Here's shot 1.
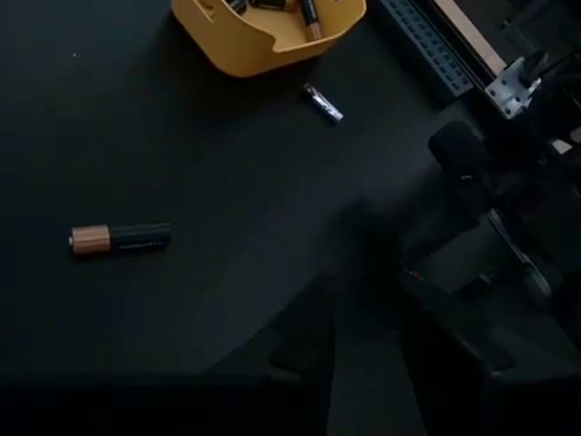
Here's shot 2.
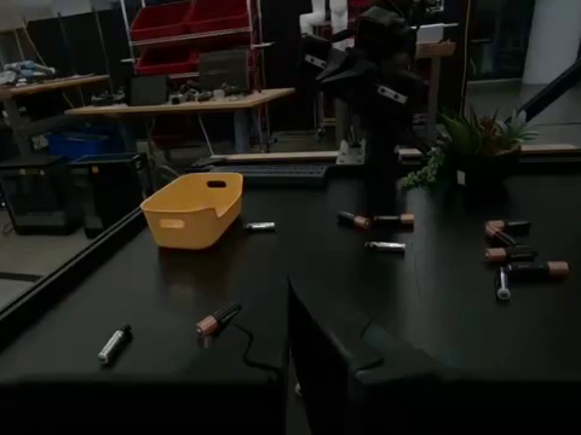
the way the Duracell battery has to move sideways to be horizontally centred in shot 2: left.
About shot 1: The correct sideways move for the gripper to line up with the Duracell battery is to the left.
